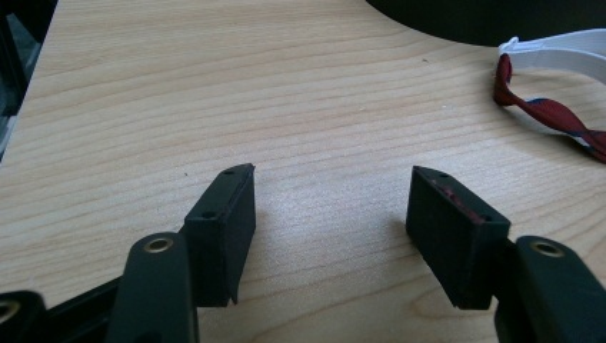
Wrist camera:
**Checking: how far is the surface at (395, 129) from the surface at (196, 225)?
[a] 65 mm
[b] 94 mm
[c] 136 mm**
[b]

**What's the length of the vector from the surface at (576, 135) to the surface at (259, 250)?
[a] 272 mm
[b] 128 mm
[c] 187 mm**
[b]

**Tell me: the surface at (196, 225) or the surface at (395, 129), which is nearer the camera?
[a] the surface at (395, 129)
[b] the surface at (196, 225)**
[b]

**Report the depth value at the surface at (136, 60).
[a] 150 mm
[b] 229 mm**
[a]

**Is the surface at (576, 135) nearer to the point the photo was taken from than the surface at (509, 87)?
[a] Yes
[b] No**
[a]

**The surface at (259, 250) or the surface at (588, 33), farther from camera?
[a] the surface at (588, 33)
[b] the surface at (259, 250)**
[a]

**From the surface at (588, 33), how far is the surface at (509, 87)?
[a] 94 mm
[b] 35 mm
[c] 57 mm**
[b]

